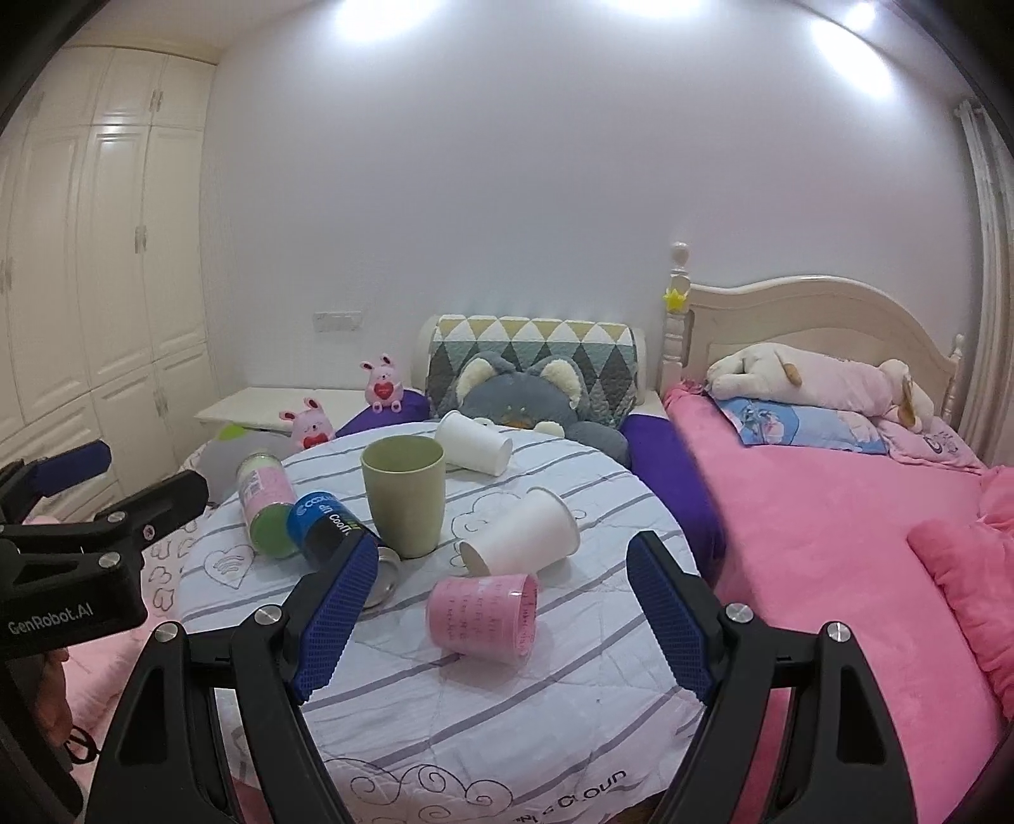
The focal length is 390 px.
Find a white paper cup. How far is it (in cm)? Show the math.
Pixel: (537, 533)
Edges: (501, 516), (541, 569)
Size in the image = √((541 - 501)² + (569 - 516)²) = 66 px
Real size ≈ 5.7 cm
Depth = focal length × real size / size in the image = 390 × 5.7 / 66 = 33.7 cm
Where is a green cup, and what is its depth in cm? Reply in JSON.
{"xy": [406, 487], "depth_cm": 32.0}
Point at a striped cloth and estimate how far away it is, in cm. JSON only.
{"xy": [420, 733], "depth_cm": 19.2}
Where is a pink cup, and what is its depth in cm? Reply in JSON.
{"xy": [473, 616], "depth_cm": 23.6}
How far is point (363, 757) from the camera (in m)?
0.170
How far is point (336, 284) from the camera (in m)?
1.386
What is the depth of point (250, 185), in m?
1.242
